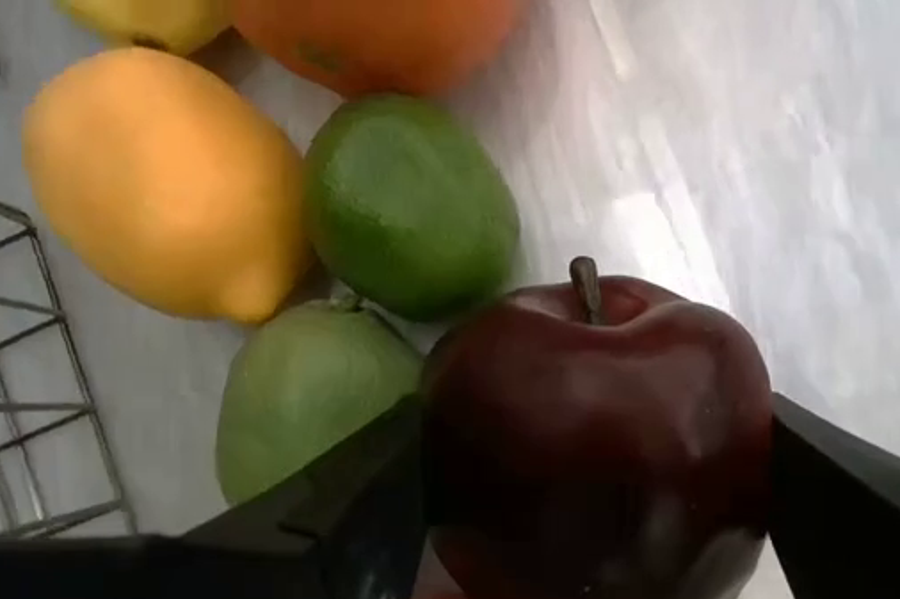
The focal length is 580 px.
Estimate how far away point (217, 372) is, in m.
0.168
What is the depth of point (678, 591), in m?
0.090
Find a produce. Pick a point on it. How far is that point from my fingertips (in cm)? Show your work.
Where the fingertips would meet: pixel (592, 420), depth ~ 10.9 cm
Produce: pixel (164, 167), depth ~ 12.5 cm
Forward = object depth - fingertip depth = 12.5 - 10.9 = 1.6 cm
Right of the fingertips ~ -9.3 cm
Down from the fingertips ~ -5.3 cm
Total distance = sqrt(forward**2 + right**2 + down**2) = sqrt(1.6**2 + (-9.3)**2 + (-5.3)**2) = 10.8 cm
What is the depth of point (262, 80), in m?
0.171
